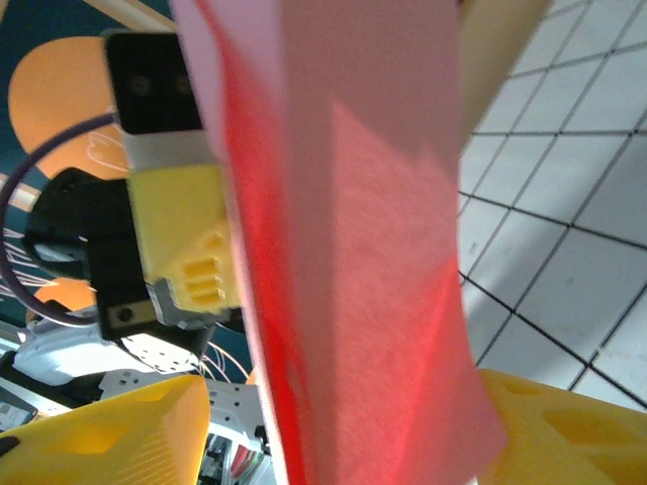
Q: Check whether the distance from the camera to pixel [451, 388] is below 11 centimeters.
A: yes
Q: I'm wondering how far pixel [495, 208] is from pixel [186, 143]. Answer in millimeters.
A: Roughly 473 millimeters in a straight line.
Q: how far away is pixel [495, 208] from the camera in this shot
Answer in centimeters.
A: Close to 50.8 centimeters.
